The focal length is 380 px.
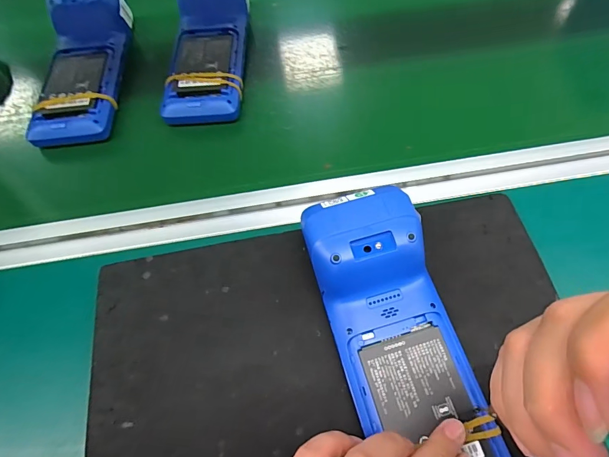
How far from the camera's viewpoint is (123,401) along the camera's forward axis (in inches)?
10.55

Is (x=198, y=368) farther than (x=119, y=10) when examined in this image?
No

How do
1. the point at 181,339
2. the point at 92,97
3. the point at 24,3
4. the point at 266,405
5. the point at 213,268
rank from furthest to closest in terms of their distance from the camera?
the point at 24,3
the point at 92,97
the point at 213,268
the point at 181,339
the point at 266,405

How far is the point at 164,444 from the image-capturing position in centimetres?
25.1

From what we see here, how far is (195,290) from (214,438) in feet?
0.360

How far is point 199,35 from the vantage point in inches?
18.54

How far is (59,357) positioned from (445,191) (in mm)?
351

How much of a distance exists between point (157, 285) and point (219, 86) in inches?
8.88

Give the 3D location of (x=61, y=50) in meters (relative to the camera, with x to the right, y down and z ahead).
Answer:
(-0.275, -0.202, 0.473)

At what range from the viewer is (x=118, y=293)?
0.309 m

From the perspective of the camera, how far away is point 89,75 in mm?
451

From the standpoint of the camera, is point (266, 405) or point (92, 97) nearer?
point (266, 405)

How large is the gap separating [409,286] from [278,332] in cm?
10.2

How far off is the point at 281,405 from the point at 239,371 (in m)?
0.039

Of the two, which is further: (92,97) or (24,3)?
(24,3)

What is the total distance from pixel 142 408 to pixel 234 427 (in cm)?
6.6

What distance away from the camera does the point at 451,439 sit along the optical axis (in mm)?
208

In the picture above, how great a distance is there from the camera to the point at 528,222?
320mm

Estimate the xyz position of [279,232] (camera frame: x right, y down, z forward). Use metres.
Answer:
(-0.020, 0.005, 0.327)

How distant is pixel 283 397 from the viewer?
0.850 ft

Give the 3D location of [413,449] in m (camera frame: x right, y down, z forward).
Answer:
(0.060, 0.121, 0.199)

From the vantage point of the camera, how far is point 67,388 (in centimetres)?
28.9

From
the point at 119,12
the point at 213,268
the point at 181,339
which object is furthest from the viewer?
the point at 119,12
